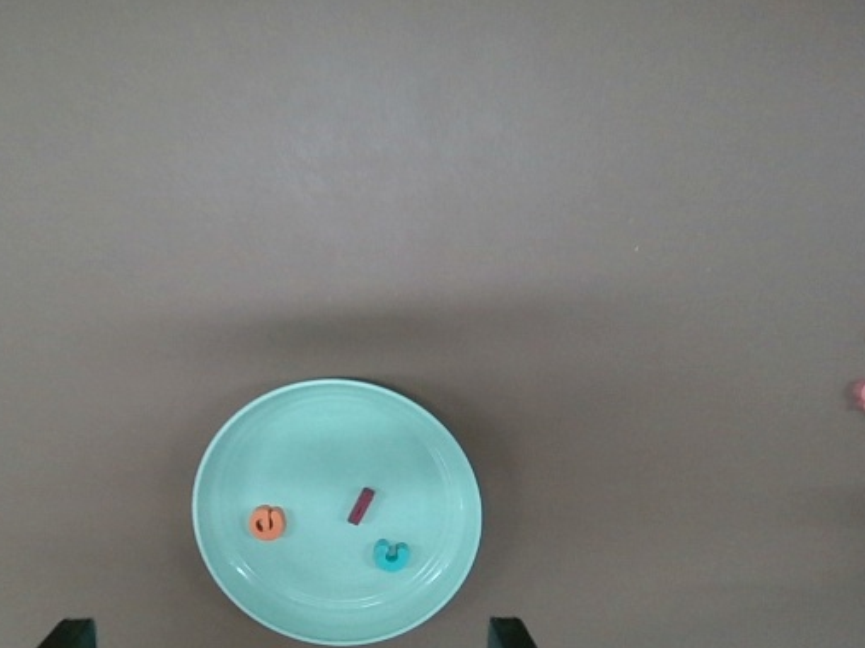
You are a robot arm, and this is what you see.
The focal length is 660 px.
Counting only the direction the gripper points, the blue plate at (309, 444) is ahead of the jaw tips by 30cm.
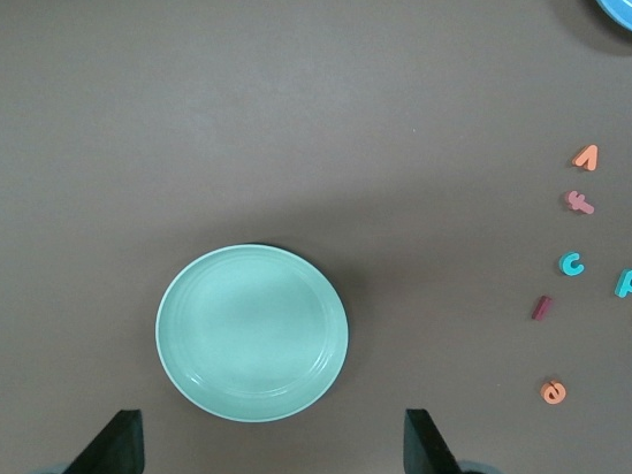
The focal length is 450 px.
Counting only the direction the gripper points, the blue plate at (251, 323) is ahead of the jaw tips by 31cm.
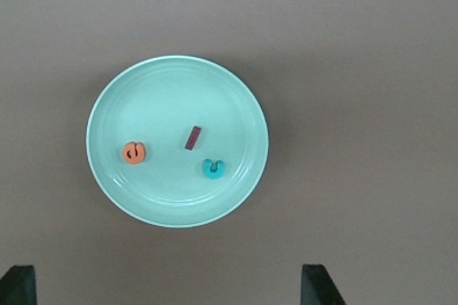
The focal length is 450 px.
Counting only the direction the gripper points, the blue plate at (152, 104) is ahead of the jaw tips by 34cm.
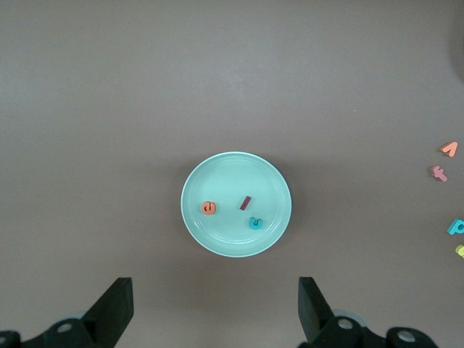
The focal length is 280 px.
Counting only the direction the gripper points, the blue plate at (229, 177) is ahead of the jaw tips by 35cm.
